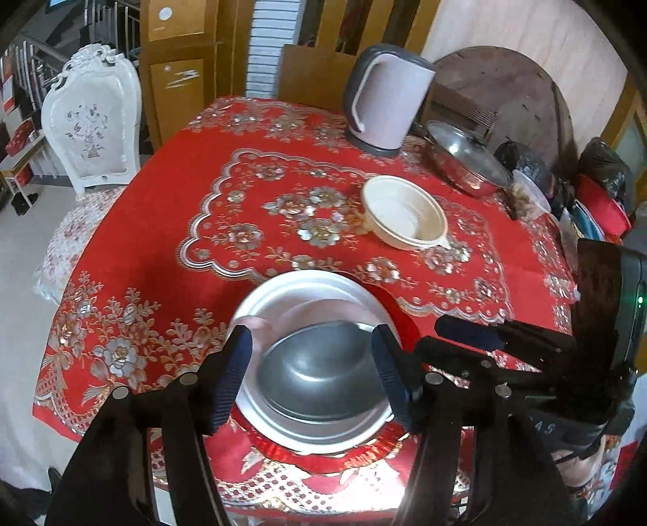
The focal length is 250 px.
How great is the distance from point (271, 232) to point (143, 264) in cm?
18.5

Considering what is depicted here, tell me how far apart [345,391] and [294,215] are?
0.891 ft

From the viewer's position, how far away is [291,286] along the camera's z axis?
0.20m

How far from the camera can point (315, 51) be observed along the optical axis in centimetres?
73.0

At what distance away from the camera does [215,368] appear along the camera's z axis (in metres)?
0.09

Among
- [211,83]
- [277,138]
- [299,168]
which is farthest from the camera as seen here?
[211,83]

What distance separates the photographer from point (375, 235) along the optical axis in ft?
1.23

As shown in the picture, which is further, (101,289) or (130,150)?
(130,150)

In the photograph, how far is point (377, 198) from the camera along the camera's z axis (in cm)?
39.9

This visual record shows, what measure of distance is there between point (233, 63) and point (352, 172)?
855mm

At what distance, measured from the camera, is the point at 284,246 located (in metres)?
0.33

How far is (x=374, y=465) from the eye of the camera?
20.3 cm

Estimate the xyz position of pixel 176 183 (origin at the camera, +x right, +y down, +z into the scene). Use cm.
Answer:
(-23.0, -13.9, 36.5)

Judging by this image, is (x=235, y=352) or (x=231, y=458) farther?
(x=231, y=458)

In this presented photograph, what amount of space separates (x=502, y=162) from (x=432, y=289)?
34.95 inches

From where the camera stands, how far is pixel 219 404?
7.4cm

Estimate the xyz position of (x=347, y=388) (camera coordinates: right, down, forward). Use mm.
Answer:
(24, 82, 150)

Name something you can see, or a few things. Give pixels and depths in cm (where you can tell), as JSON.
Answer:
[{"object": "metal bowl", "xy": [324, 364], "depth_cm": 14.9}, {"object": "white chair", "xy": [93, 121]}, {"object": "lidded steel pot", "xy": [465, 158], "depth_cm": 55.3}, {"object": "pale kettle", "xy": [388, 97], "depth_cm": 39.7}, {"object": "white plate", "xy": [307, 295]}]
